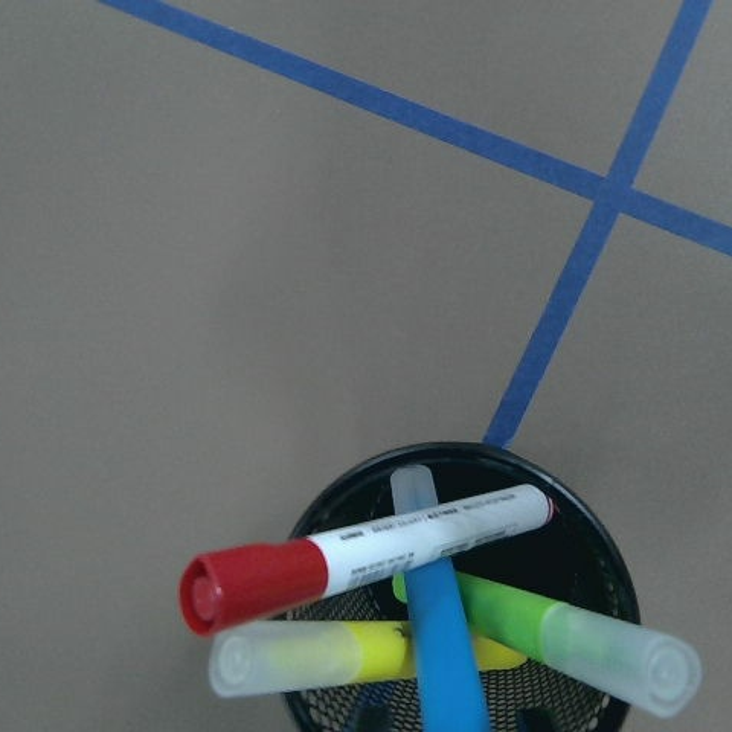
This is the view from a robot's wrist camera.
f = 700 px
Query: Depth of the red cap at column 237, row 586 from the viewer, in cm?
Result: The red cap at column 237, row 586 sits about 12.5 cm away.
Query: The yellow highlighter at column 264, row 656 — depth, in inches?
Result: Estimated at 5.6 in.
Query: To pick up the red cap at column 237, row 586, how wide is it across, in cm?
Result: The red cap at column 237, row 586: about 1.3 cm.
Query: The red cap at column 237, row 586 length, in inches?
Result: Looks like 1.1 in.
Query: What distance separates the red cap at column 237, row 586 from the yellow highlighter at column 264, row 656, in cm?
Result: roughly 2.6 cm
